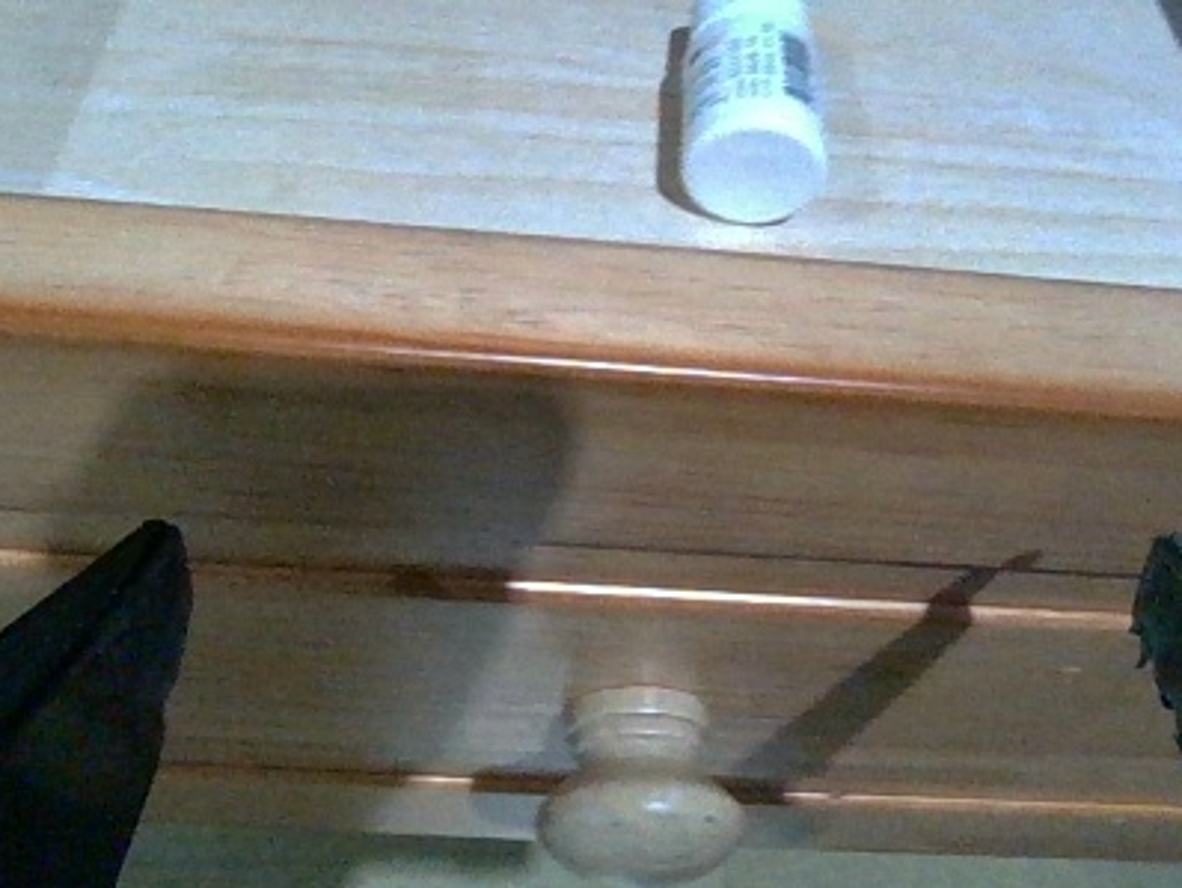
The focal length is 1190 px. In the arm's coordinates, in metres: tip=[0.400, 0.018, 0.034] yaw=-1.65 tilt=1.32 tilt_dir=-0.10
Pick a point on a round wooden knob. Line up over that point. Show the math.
Round wooden knob: at (642, 779)
Where the gripper would land: (572, 830)
Offset right in the picture ≈ 0.008 m
Offset up in the picture ≈ 0.005 m
Picture right, in the arm's axes = (cos(yaw), sin(yaw)) = (cos(-1.65), sin(-1.65)) = (-0.079, -0.997)
Picture up, in the arm's axes = (-sin(yaw), cos(yaw)) = (0.997, -0.079)
Move = offset right · picture right + offset up · picture up = 0.008 · (-0.079, -0.997) + 0.005 · (0.997, -0.079) = (0.004, -0.008) m
New position = tip + move = (0.400, 0.018) + (0.004, -0.008) = (0.404, 0.010) m
Length of the move = √(0.004² + (-0.008)²) = 0.009 m
Lined up before moving (within 0.02 m)? 0.009 < 0.02, so yes
